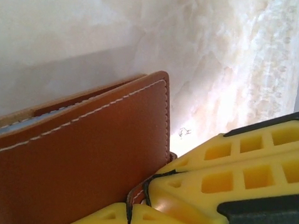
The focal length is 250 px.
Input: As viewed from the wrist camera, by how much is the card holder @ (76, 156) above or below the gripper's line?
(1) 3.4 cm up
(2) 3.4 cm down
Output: (1) 3.4 cm up
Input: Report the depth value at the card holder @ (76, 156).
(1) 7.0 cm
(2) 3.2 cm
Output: (1) 7.0 cm
